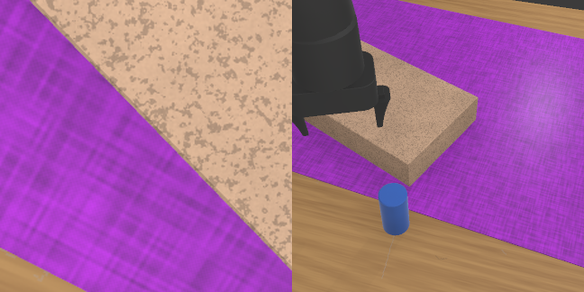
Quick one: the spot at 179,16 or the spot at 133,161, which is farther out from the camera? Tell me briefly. The spot at 133,161 lies farther out.
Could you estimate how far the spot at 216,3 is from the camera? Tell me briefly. The camera is 113 millimeters from the spot at 216,3.
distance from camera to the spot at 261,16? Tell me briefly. 113 millimeters.
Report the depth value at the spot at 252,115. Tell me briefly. It's 117 millimeters away.
